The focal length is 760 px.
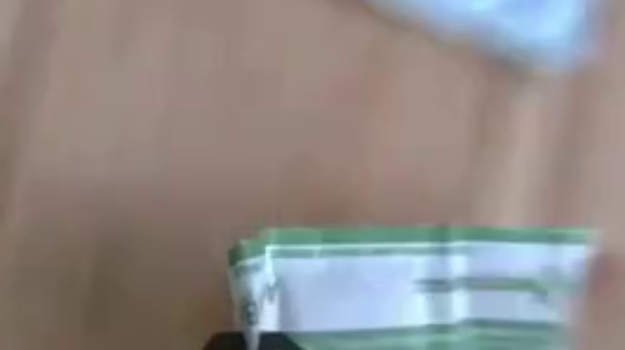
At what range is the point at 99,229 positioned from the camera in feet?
0.377

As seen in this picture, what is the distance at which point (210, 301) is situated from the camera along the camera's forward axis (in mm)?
119

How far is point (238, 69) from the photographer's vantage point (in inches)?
4.97

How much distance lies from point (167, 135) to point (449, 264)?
0.171ft

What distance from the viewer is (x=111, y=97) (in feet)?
0.389

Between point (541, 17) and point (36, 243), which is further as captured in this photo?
point (541, 17)

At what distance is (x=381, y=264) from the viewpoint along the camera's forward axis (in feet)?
0.424

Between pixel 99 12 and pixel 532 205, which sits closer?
pixel 99 12

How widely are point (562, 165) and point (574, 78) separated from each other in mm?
16

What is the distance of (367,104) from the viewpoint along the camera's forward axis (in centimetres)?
13.3

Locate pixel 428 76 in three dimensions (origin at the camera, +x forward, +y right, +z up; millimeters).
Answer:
(138, 19, 17)

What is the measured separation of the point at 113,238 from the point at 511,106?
2.90 inches

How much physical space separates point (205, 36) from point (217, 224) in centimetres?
3.1

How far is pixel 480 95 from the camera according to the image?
14.1cm

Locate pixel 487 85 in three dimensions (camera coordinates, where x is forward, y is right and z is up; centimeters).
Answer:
(14.2, 3.0, 1.5)

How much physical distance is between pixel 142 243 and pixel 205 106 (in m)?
0.024

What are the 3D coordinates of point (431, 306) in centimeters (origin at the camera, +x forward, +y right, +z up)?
(13.2, 1.9, -2.2)

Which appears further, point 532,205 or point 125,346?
point 532,205

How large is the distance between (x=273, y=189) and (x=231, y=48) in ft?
0.079

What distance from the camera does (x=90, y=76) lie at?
0.387ft

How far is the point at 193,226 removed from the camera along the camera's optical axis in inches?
4.73
